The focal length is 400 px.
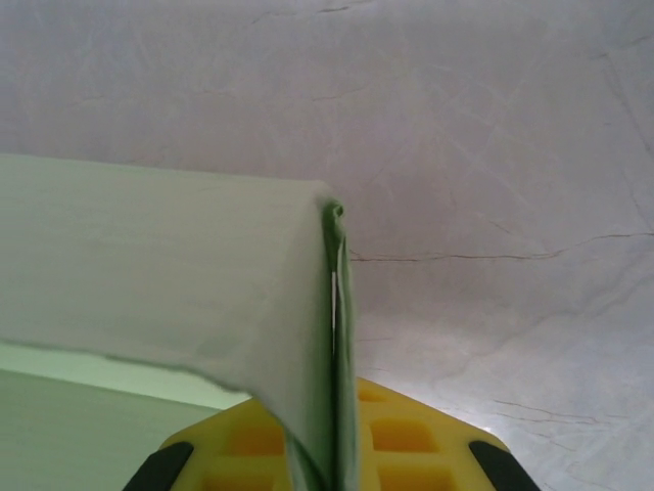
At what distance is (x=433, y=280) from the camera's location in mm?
131

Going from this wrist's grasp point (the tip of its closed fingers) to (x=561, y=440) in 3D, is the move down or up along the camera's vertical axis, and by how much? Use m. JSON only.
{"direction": "down", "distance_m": 0.028}

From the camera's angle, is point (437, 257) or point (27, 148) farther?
point (27, 148)

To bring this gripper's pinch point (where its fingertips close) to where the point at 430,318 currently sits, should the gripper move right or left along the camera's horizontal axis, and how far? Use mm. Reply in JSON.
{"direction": "right", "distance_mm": 34}

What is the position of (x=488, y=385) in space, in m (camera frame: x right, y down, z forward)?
(0.055, 0.045, 0.131)

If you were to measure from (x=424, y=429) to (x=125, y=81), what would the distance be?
5.75 inches

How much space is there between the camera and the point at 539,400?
0.129m

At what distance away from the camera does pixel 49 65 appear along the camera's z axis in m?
0.147

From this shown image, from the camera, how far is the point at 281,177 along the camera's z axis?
136 mm

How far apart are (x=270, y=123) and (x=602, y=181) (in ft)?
0.342

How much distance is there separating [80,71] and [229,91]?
5.9 cm

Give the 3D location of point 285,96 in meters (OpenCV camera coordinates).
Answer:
(-0.012, -0.050, 0.132)

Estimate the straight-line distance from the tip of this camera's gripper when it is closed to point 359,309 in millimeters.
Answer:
47

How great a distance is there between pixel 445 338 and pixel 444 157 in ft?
0.192

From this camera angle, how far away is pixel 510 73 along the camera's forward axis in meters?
0.119

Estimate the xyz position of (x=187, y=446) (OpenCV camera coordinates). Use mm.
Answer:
(-21, 31, 62)

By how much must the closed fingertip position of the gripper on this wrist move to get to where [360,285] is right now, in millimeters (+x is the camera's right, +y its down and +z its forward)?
(11, -22, 43)

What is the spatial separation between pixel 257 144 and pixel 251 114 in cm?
1.0

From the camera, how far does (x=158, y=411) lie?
0.142m

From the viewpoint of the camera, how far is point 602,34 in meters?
0.114

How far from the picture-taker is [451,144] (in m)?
0.125

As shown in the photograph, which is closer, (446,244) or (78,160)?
(446,244)

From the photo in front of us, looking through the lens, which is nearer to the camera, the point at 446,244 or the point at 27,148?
the point at 446,244

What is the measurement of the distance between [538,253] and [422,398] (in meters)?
0.061

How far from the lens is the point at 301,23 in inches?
5.07
